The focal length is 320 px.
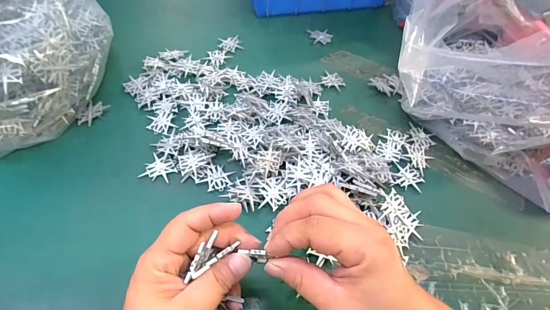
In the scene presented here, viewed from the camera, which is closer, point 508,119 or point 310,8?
point 508,119

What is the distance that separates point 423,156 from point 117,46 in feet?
1.42

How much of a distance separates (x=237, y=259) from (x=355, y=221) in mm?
86

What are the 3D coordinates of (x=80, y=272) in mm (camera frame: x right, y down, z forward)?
(-178, 107, 295)

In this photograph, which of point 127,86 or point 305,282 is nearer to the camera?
point 305,282

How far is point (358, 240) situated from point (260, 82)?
276 millimetres

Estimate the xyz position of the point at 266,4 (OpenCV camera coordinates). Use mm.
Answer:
(-13, -232, 497)

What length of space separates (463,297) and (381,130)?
0.649ft

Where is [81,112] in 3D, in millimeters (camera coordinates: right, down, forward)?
(-233, -51, 389)

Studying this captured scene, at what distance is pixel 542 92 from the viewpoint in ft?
1.23

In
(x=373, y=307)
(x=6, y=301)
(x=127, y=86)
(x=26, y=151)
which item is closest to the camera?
(x=373, y=307)

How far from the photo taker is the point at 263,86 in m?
0.42

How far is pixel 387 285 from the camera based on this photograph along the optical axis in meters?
0.19

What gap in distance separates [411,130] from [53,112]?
42.2 cm

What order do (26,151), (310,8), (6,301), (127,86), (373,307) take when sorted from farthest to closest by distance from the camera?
1. (310,8)
2. (127,86)
3. (26,151)
4. (6,301)
5. (373,307)

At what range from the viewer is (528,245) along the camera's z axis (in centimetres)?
33.2

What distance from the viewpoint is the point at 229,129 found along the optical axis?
38.1 centimetres

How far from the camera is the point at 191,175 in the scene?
0.35m

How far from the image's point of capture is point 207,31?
0.50 meters

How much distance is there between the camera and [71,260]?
299 millimetres

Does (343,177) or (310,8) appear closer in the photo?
(343,177)

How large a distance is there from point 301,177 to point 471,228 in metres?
0.19

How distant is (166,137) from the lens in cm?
37.3
